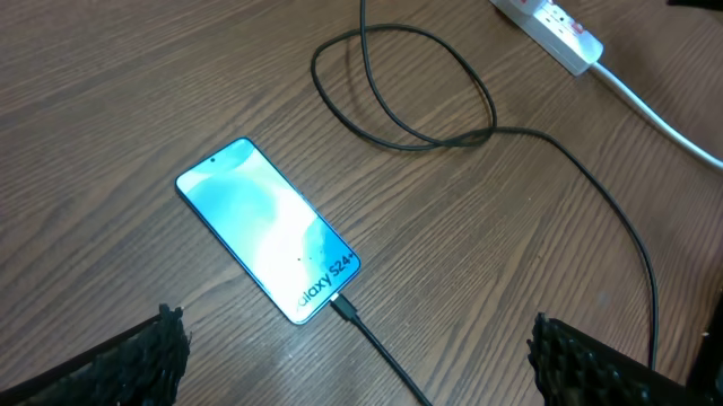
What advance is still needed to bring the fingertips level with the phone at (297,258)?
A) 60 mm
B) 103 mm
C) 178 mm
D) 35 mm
C) 178 mm
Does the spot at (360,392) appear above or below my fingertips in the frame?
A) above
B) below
B) below
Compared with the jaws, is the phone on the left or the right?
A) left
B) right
A) left
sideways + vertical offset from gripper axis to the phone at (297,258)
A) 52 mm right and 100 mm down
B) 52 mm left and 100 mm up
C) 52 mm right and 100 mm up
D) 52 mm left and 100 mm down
D) 52 mm left and 100 mm down
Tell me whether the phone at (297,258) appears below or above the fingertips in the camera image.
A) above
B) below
A) above
